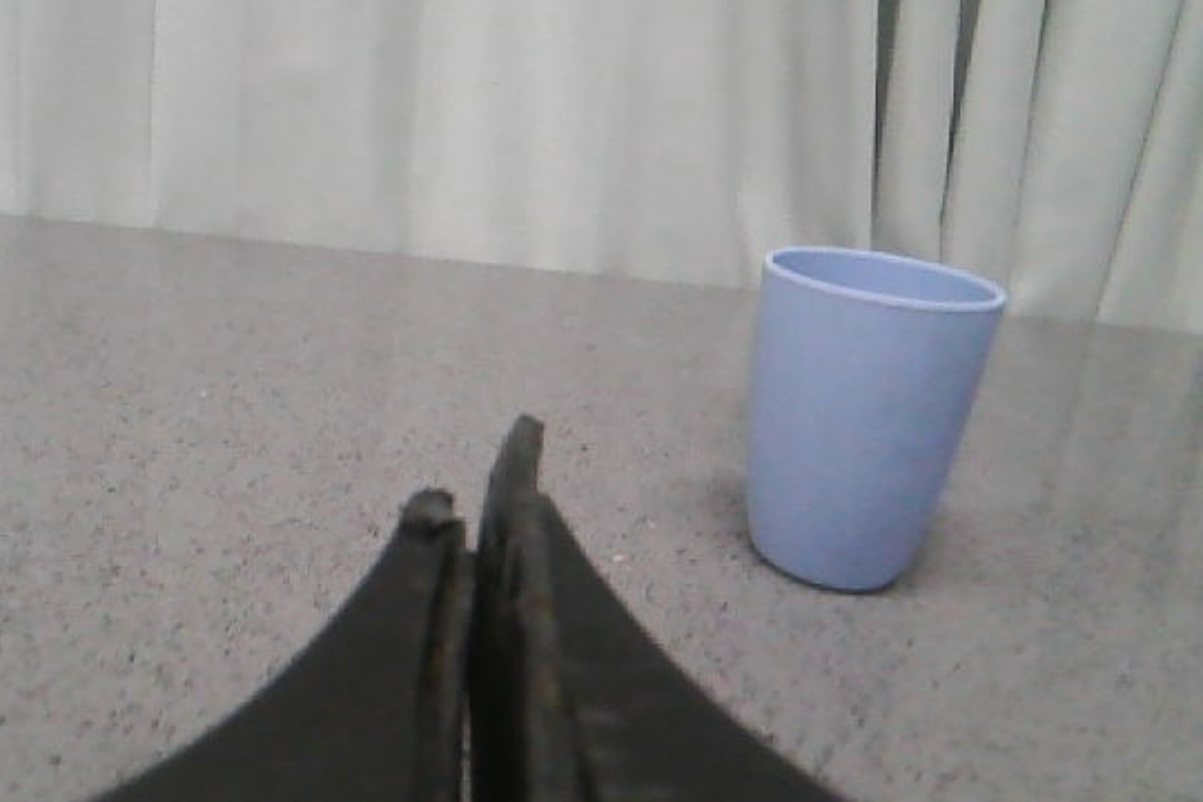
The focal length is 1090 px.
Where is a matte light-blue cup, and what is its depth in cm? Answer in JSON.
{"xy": [874, 341], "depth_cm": 34.4}
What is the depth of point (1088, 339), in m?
0.77
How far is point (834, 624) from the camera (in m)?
0.36
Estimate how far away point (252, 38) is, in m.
0.75
